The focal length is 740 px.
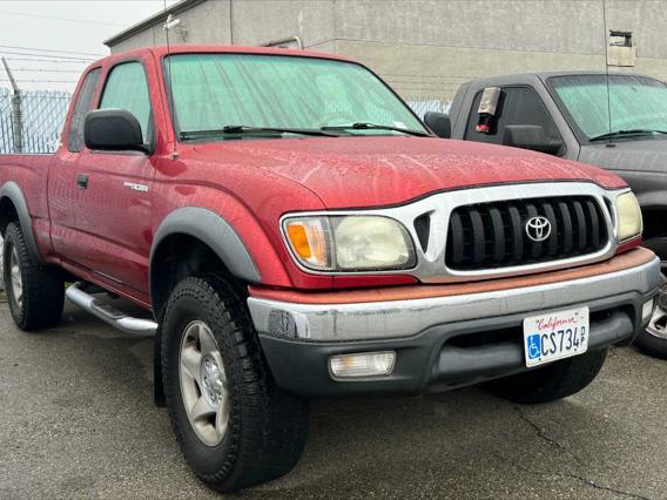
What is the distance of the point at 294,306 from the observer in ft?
7.58

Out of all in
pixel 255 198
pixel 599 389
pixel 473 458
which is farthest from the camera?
pixel 599 389

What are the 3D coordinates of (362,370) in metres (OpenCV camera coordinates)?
(0.09, 0.38, 2.35)

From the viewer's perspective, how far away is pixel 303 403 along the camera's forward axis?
260 cm

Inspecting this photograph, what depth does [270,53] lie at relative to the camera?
3.90 m

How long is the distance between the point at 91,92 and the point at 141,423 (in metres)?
2.07

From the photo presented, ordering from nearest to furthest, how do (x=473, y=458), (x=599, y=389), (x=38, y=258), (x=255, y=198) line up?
(x=255, y=198) → (x=473, y=458) → (x=599, y=389) → (x=38, y=258)

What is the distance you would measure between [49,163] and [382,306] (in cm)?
301

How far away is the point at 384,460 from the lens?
313 centimetres

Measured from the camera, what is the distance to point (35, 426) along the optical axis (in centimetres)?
353

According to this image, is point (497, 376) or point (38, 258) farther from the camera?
point (38, 258)

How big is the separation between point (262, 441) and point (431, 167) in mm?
1138

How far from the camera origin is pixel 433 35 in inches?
705

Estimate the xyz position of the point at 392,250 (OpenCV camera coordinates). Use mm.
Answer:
(193, 2, 2398)

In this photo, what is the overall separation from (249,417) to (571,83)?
370 cm

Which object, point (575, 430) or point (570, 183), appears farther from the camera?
point (575, 430)

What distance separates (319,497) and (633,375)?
228 cm

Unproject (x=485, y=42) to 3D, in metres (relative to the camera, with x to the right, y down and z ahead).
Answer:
(3.89, -5.31, 18.89)

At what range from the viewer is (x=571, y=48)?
20.3m

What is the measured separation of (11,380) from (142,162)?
1.74 meters

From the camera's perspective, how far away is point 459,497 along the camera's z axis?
9.27 feet

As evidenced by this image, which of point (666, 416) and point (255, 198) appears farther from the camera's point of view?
point (666, 416)

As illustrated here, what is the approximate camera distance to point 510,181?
2.65 meters
